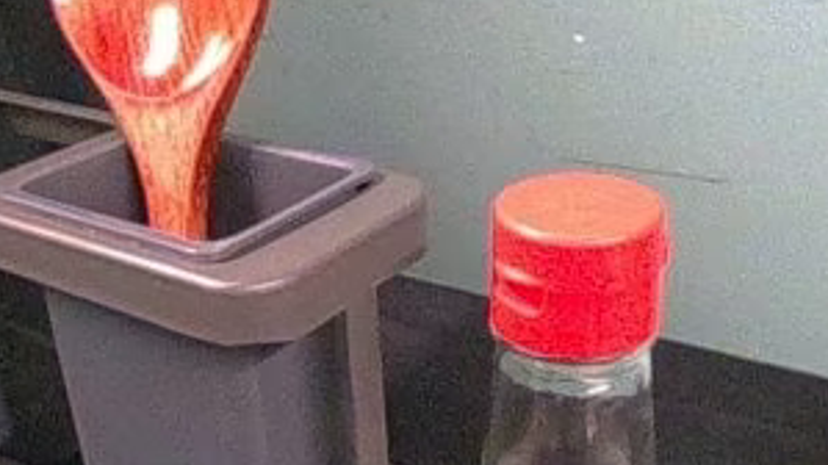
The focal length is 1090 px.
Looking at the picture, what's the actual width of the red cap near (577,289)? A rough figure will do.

0.03 m

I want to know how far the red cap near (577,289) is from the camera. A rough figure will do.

0.17 m

